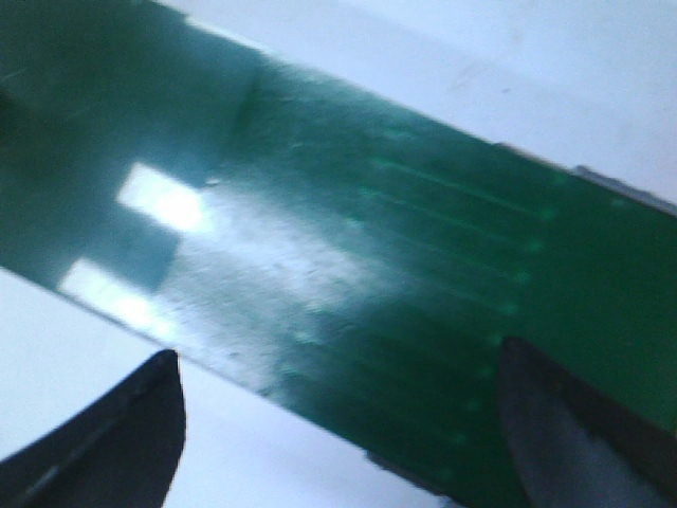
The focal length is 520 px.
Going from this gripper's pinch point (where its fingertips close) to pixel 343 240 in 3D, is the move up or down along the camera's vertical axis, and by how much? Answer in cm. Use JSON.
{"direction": "up", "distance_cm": 3.2}

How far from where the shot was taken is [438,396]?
21.7 centimetres

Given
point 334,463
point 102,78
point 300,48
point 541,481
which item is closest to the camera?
point 541,481

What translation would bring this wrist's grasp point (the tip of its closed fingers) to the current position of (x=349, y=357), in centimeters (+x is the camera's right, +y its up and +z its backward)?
(0.3, -1.7, -10.5)

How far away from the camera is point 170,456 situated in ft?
0.351

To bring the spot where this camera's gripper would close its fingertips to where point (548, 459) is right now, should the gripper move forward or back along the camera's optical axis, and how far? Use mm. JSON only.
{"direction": "back", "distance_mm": 23}

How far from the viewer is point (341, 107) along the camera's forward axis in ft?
0.773

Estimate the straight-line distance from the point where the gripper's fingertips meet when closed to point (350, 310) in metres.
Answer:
0.108

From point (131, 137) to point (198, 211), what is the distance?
47 mm

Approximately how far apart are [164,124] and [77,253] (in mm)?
70

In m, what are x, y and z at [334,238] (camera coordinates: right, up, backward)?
(0.000, 0.001, -0.228)

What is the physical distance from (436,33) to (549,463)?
275mm

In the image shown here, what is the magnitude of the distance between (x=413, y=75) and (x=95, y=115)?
175 mm

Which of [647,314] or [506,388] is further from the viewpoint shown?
[647,314]

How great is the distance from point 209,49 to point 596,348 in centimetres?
21.4

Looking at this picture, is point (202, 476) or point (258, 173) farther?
point (202, 476)

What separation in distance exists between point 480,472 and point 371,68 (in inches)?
8.77

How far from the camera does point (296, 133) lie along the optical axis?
235 millimetres

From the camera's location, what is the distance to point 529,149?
299 mm

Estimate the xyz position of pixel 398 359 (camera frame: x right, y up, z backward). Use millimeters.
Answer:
(27, -50, -220)

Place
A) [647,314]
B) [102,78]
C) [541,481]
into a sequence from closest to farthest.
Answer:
[541,481] → [647,314] → [102,78]

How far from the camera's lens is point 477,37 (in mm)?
311

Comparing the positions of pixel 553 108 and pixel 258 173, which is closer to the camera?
pixel 258 173

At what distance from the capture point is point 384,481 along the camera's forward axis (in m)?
0.281

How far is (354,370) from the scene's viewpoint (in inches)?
8.70

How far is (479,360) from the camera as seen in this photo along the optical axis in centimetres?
21.8

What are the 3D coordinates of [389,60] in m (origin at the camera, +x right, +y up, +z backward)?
(0.032, 0.108, -0.311)
